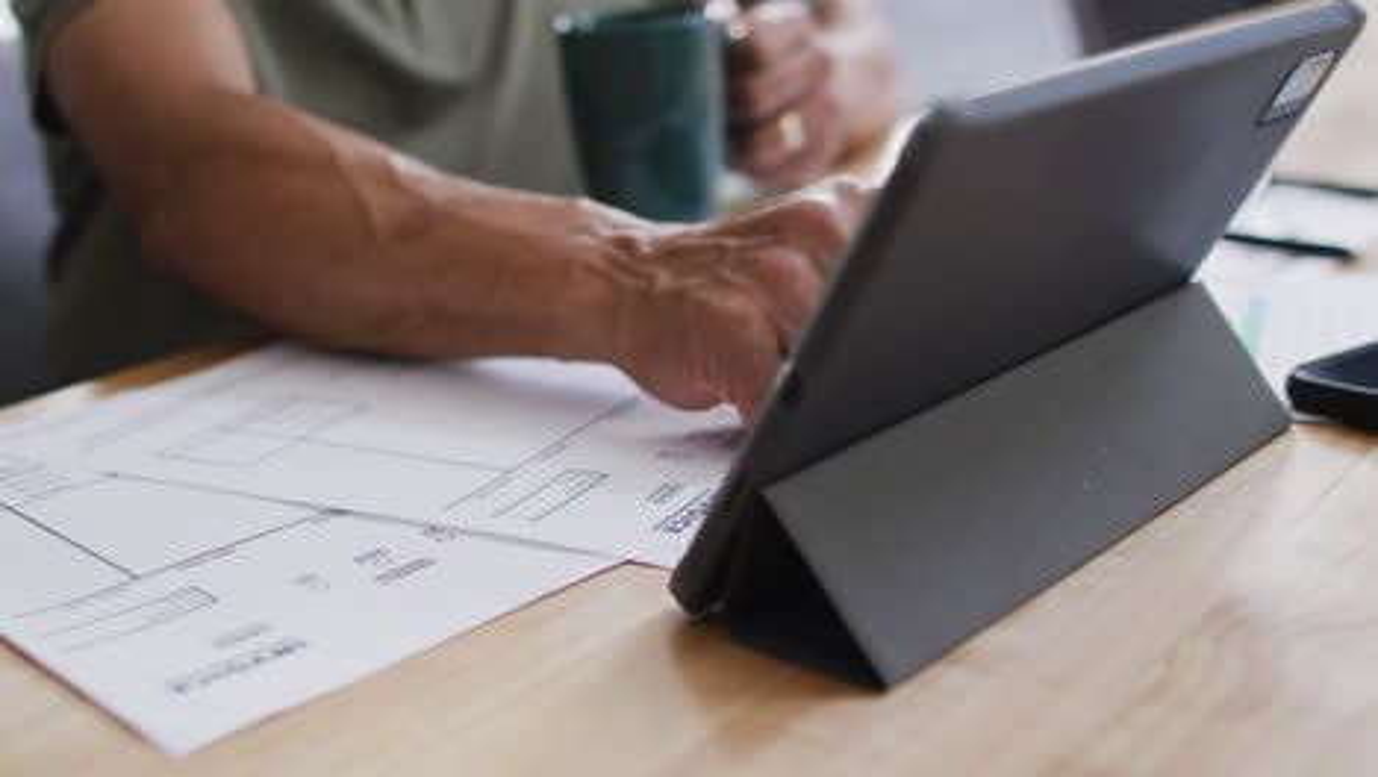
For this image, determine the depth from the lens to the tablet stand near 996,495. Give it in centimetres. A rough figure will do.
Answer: It's roughly 73 cm from the lens.
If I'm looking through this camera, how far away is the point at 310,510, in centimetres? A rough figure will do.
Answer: 80 cm or so.
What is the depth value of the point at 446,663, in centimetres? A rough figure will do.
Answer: Around 71 cm.
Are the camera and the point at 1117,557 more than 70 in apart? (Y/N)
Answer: N
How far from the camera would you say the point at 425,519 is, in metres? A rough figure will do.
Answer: The depth is 0.79 m.
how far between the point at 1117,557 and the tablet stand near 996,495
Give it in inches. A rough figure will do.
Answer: Close to 2 in.
